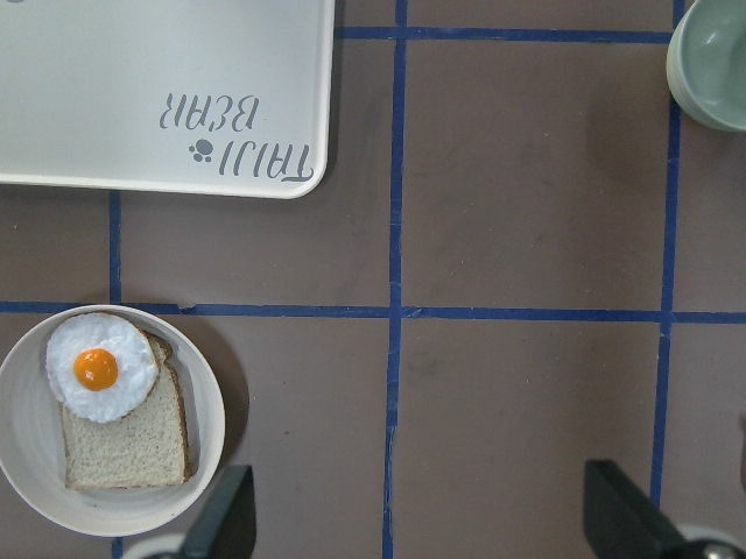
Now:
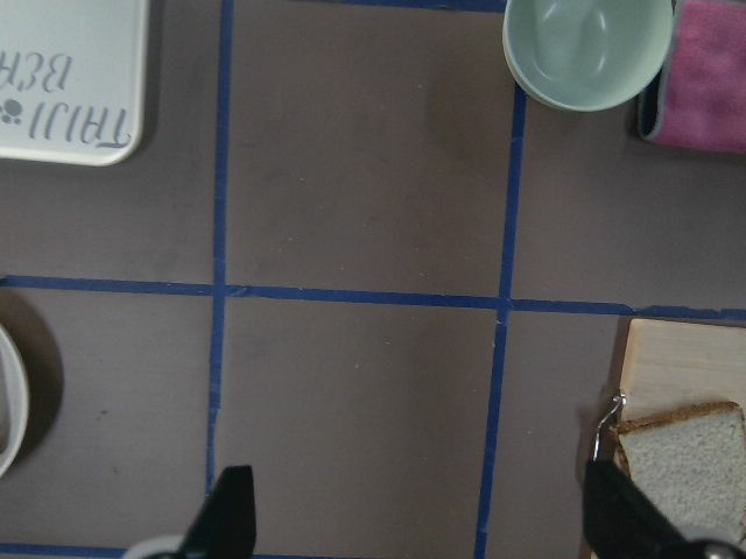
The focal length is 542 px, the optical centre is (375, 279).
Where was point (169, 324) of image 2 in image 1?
[348, 345]
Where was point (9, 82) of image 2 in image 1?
[201, 123]
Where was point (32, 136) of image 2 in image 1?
[221, 173]
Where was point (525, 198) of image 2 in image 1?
[683, 215]
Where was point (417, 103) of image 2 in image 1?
[580, 130]
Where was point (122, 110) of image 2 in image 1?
[306, 145]
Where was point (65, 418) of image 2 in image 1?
[248, 440]
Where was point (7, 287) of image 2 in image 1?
[196, 315]
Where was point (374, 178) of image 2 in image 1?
[541, 201]
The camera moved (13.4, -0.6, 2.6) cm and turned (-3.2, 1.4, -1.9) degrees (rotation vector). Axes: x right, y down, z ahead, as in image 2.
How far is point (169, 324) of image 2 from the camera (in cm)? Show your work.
Same point in image 1: (348, 345)
Lens distortion: small
With the camera's turn undone = (348, 345) rotated by (3.2, -1.4, 1.9) degrees = (333, 313)
Shift in x = 333 - 169 = 164 px
Pixels from centre = 333 - 375 = -42 px
Depth = (focal length * move right - pixels from centre * move ahead) / shift = (542 * 13.4 - (-42) * 2.6) / 164 = (7262.8 - (-109.2)) / 164 = 7372 / 164 = 45.0 cm
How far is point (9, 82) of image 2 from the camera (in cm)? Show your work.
Same point in image 1: (201, 123)
Lens distortion: small
With the camera's turn undone = (201, 123) rotated by (3.2, -1.4, 1.9) degrees = (189, 82)
Shift in x = 189 - 9 = 180 px
Pixels from centre = 189 - 375 = -186 px
Depth = (focal length * move right - pixels from centre * move ahead) / shift = (542 * 13.4 - (-186) * 2.6) / 180 = (7262.8 - (-483.6)) / 180 = 7746.4 / 180 = 43.0 cm
